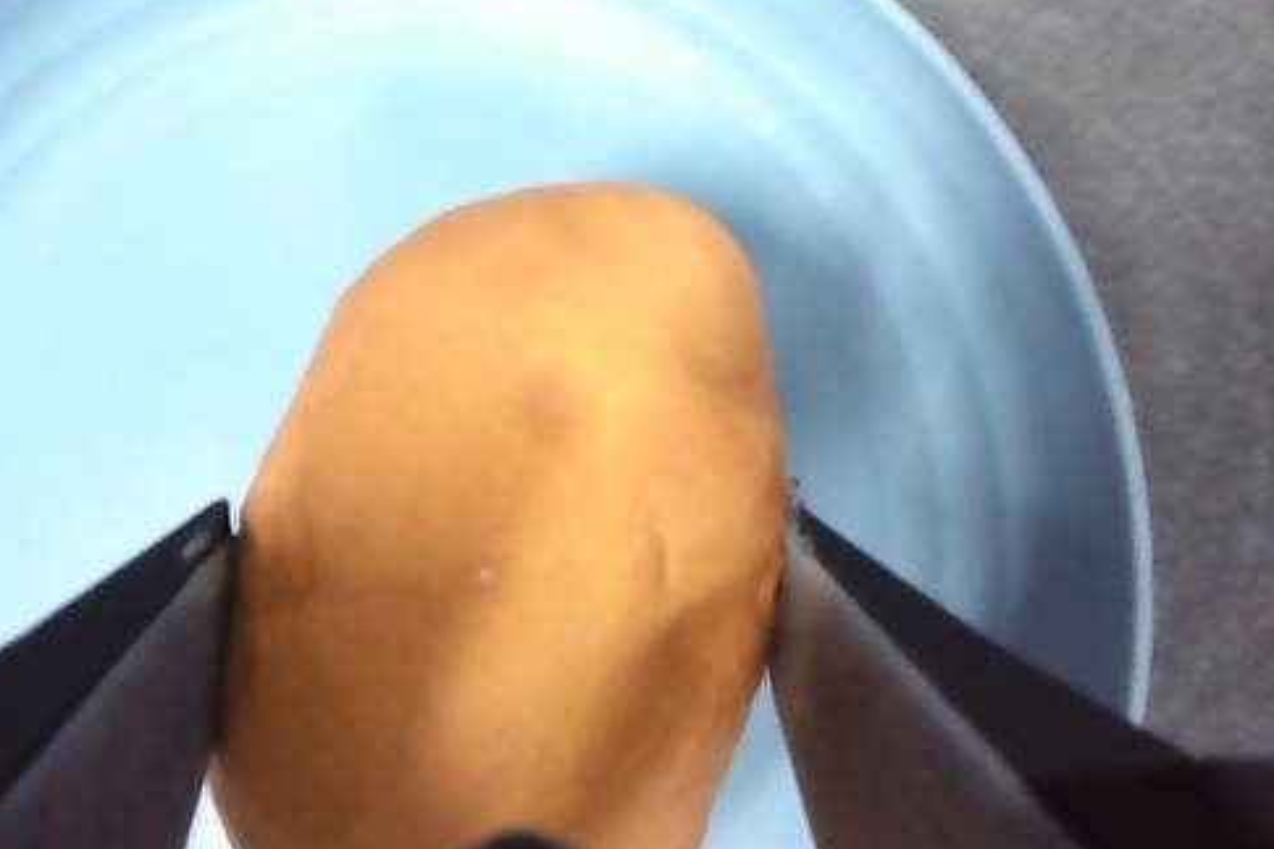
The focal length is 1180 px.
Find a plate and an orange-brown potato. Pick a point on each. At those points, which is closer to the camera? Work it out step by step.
Plate: pixel (3, 295), depth: about 18.5 cm
Orange-brown potato: pixel (513, 555), depth: about 10.1 cm
Comparison: 10.1 < 18.5
Closer: orange-brown potato
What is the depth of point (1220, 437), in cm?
16.6
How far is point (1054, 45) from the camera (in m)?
0.180
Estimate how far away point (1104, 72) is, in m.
0.178
